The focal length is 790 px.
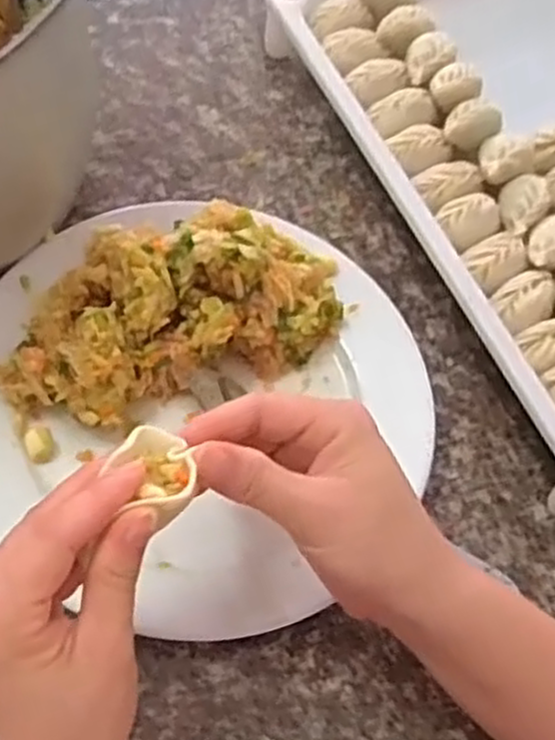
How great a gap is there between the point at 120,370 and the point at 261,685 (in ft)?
0.559

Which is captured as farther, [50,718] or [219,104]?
[219,104]

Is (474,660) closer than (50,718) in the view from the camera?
No

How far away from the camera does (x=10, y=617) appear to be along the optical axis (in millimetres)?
242

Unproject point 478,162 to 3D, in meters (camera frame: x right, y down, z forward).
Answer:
(0.109, -0.113, 0.500)

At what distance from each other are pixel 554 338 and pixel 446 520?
109 millimetres

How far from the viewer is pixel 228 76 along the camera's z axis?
55.9cm

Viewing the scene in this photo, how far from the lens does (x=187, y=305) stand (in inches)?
16.11

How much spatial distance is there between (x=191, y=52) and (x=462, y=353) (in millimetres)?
274

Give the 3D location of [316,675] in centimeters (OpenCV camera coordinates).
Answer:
(1.9, 15.1, 37.8)

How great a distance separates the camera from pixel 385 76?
52.3 centimetres

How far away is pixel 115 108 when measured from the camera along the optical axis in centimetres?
53.5

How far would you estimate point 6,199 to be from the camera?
398 mm

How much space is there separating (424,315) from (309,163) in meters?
0.127

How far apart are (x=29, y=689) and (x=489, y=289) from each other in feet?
1.076

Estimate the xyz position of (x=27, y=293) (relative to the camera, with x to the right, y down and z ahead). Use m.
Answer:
(-0.141, -0.042, 0.433)

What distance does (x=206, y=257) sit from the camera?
1.298 feet

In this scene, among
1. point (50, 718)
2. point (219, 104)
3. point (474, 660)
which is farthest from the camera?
point (219, 104)

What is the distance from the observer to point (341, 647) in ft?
1.273

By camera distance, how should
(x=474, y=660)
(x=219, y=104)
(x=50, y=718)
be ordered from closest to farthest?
(x=50, y=718)
(x=474, y=660)
(x=219, y=104)

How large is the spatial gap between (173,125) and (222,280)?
0.174 metres

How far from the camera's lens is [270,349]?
16.99 inches

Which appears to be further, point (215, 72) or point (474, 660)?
point (215, 72)
